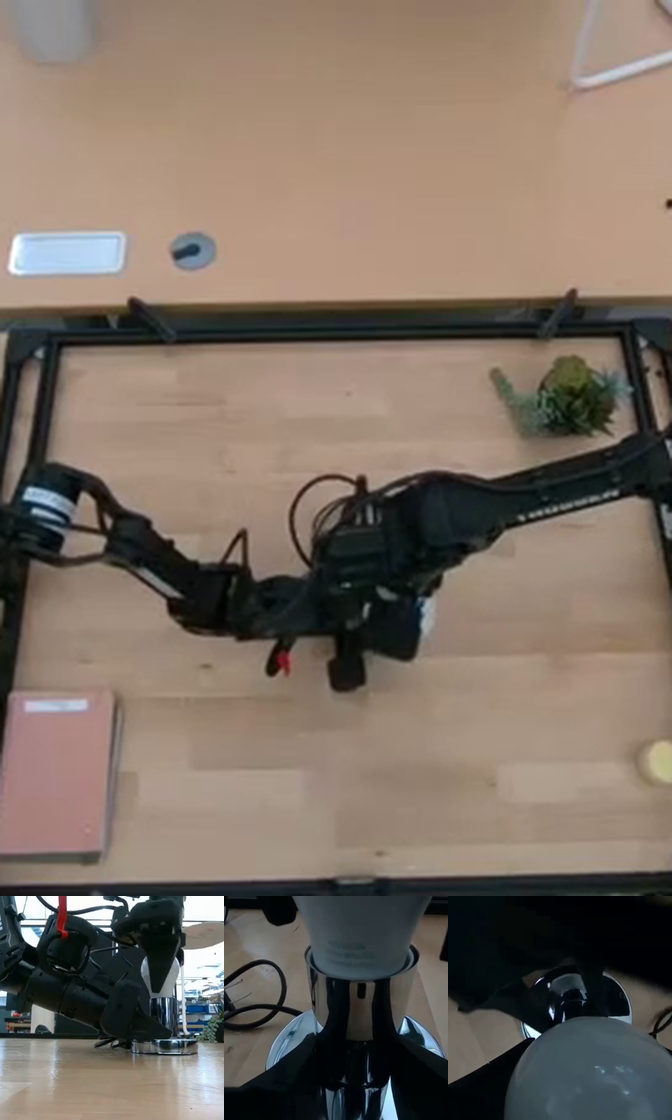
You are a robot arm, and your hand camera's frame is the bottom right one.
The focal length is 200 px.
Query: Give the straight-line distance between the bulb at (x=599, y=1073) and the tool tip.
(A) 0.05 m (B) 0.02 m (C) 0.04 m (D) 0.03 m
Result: (A)
